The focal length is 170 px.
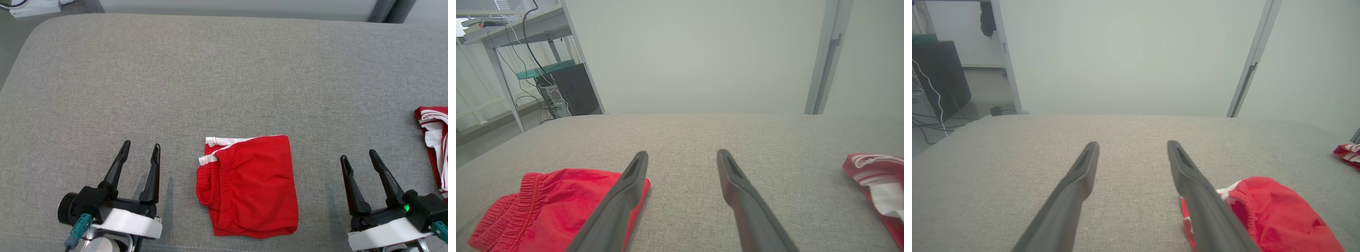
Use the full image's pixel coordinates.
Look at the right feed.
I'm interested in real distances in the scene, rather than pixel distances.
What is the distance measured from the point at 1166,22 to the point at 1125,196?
669 mm

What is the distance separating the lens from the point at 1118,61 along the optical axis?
0.70m

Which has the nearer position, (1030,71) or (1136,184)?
(1136,184)

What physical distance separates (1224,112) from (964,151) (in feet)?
3.15

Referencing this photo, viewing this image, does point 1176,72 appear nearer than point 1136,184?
No

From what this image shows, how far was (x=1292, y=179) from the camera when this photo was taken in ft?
0.92

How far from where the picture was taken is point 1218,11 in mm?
644

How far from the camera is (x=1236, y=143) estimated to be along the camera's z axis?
36.5 cm

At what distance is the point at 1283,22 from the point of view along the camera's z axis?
683 millimetres

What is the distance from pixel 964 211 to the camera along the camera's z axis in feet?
0.64

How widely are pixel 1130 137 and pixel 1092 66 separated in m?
0.47

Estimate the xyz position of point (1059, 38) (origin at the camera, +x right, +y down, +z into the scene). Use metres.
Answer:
(-0.288, -0.359, 0.635)

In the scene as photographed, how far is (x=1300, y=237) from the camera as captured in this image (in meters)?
0.15

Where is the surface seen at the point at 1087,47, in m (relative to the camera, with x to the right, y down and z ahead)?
(-0.187, -0.334, 0.661)

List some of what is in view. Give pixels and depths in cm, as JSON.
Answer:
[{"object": "red garment", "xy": [1275, 216], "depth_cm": 17.0}]

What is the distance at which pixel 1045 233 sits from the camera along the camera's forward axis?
0.173 feet

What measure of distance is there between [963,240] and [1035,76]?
676mm

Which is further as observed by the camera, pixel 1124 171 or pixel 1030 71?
pixel 1030 71
